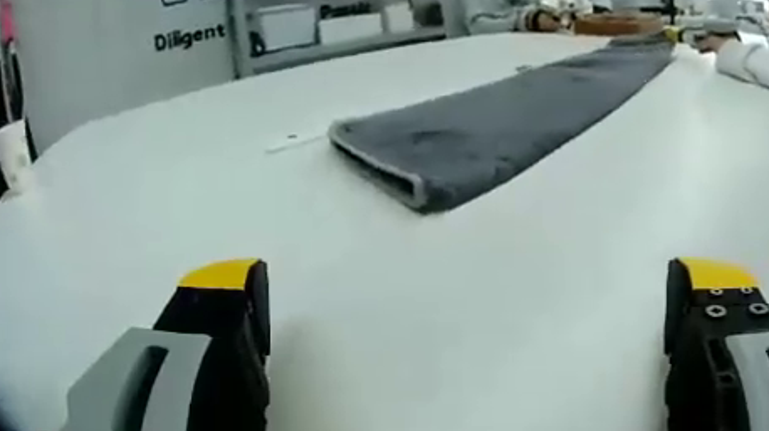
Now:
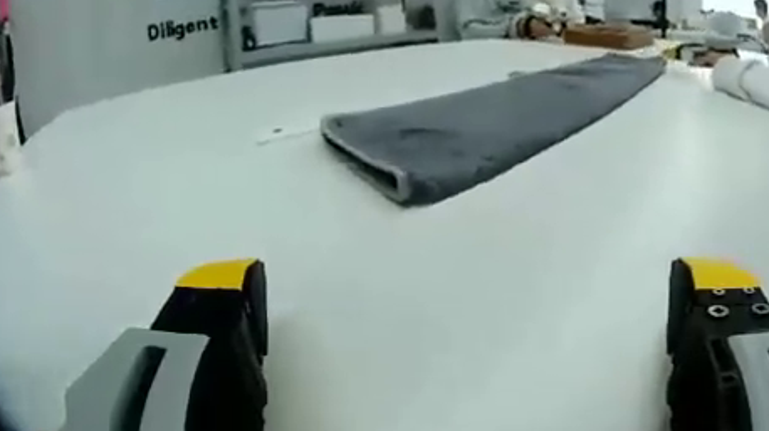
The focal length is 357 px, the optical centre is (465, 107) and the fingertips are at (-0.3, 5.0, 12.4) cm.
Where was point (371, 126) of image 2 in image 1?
[379, 130]
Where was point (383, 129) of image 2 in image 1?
[392, 133]
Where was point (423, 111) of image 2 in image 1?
[432, 112]
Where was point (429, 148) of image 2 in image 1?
[443, 152]
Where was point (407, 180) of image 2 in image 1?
[424, 186]
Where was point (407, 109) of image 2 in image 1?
[415, 111]
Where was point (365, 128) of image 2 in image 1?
[372, 132]
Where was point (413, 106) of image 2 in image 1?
[422, 107]
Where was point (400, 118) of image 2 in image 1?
[409, 120]
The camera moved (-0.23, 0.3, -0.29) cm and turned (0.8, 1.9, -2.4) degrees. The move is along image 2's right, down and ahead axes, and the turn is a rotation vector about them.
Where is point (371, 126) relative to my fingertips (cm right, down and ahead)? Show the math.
In image 1: (379, 130)
Lens distortion: small
Corrected for the turn = (379, 130) rotated by (-0.8, -1.9, 2.4) degrees = (365, 131)
Shift in x = 365 - 371 = -6 px, too small to triangulate
Depth by eye ≈ 30.9 cm
Right of the camera ≈ -8.3 cm
Down from the camera ≈ 1.7 cm
Offset = (right, down, depth) - fingertips = (-8.3, 1.7, 30.9) - (-0.3, 5.0, 12.4) = (-8.0, -3.3, 18.5) cm
Is that point where the fingertips would close? no
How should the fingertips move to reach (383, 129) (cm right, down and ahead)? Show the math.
In image 1: (392, 133)
Lens distortion: small
Corrected for the turn = (392, 133) rotated by (-0.8, -1.9, 2.4) degrees = (378, 135)
Shift in y = 135 - 129 = 6 px, too small to triangulate
Depth by eye ≈ 29.9 cm
Right of the camera = (x - centre x) * depth / focal length = (383 - 465) * 29.9 / 357 = -6.9 cm
Down from the camera = (y - centre y) * depth / focal length = (129 - 107) * 29.9 / 357 = 1.8 cm
Offset = (right, down, depth) - fingertips = (-6.9, 1.8, 29.9) - (-0.3, 5.0, 12.4) = (-6.6, -3.2, 17.5) cm
Is that point where the fingertips would close? no
